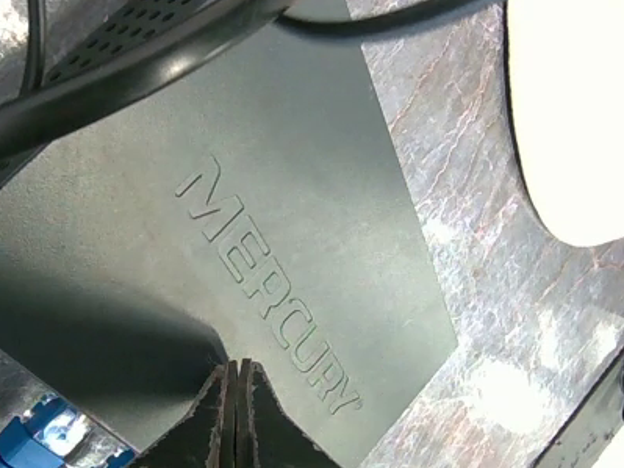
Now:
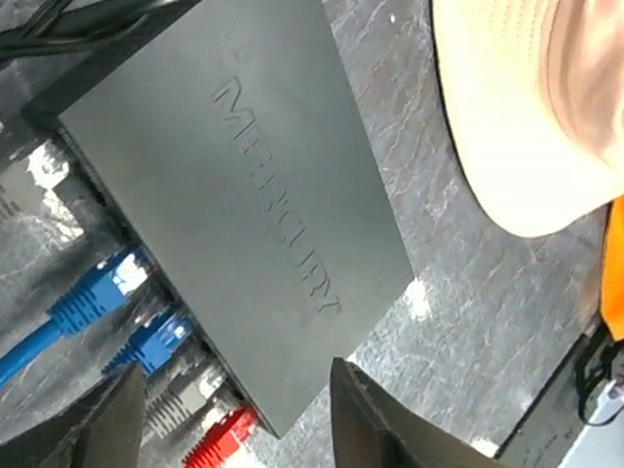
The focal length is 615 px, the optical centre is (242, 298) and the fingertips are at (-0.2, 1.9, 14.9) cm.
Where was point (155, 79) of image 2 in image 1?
[72, 187]
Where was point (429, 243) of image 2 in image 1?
[476, 275]
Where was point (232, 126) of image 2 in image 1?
[208, 223]
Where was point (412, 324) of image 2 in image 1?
[447, 369]
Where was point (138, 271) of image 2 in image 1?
[73, 432]
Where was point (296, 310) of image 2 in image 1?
[303, 419]
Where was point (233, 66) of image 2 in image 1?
[207, 143]
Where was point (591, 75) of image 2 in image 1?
out of view
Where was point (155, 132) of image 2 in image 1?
[80, 264]
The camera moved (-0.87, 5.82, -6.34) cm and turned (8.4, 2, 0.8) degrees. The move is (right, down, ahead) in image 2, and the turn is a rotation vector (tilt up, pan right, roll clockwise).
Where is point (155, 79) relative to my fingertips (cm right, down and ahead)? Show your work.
In image 1: (72, 187)
Lens distortion: small
Corrected for the turn = (72, 187) rotated by (-8.4, -2, -0.8) degrees = (51, 280)
Shift in y = 280 - 79 = 201 px
Pixels from centre = 280 - 298 = -18 px
Depth = (focal length * move down - pixels from centre * move ahead) / shift = (615 * 5.82 - (-18) * (-6.34)) / 201 = (3579.3 - 114.12) / 201 = 3465.18 / 201 = 17.2 cm
Right of the camera = (x - centre x) * depth / focal length = (155 - 242) * 17.2 / 615 = -2.4 cm
Down from the camera = (y - centre y) * depth / focal length = (79 - 298) * 17.2 / 615 = -6.1 cm
Offset = (right, down, depth) - fingertips = (-2.4, -6.1, 17.2) - (-0.2, 1.9, 14.9) = (-2.2, -8.0, 2.3) cm
Between the fingers? no
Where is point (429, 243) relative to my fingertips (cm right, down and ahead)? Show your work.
In image 1: (476, 275)
Lens distortion: small
Corrected for the turn = (476, 275) rotated by (-8.4, -2, -0.8) degrees = (453, 362)
Shift in y = 362 - 243 = 119 px
Pixels from centre = 362 - 298 = 64 px
Depth = (focal length * move down - pixels from centre * move ahead) / shift = (615 * 5.82 - 64 * (-6.34)) / 119 = (3579.3 - (-405.76)) / 119 = 3985.06 / 119 = 33.5 cm
Right of the camera = (x - centre x) * depth / focal length = (429 - 242) * 33.5 / 615 = 10.2 cm
Down from the camera = (y - centre y) * depth / focal length = (243 - 298) * 33.5 / 615 = -3.0 cm
Offset = (right, down, depth) - fingertips = (10.2, -3.0, 33.5) - (-0.2, 1.9, 14.9) = (10.4, -4.9, 18.6) cm
Between the fingers? no
